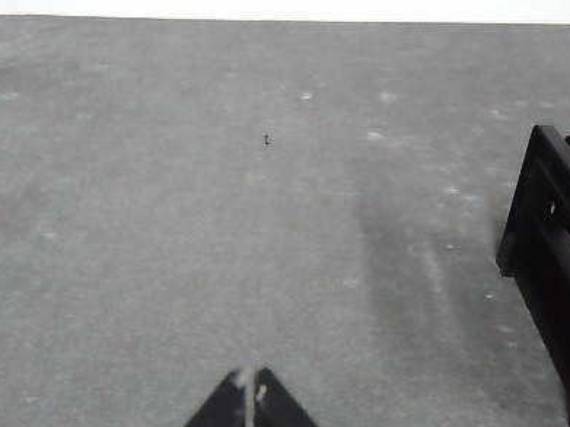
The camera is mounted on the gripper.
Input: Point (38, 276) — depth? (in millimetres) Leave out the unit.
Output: 333
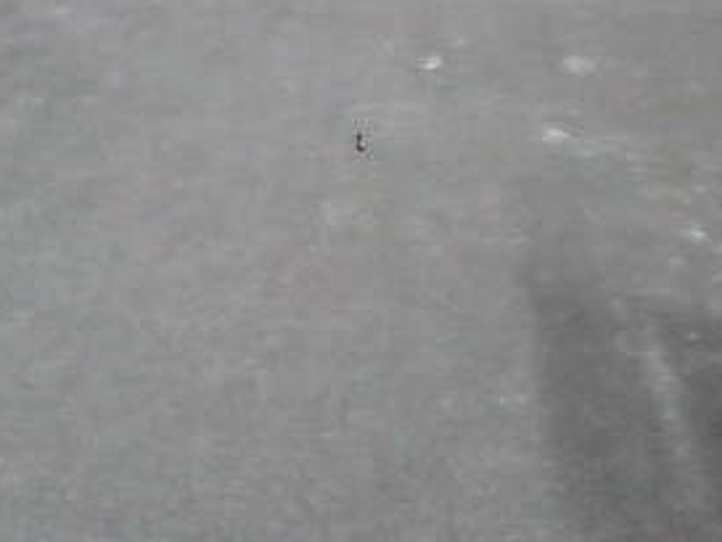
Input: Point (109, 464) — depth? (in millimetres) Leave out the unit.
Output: 310
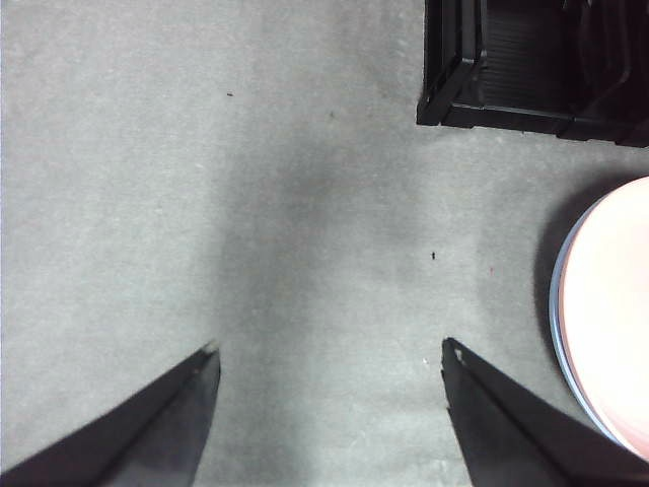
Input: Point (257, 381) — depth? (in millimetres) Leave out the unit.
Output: 291
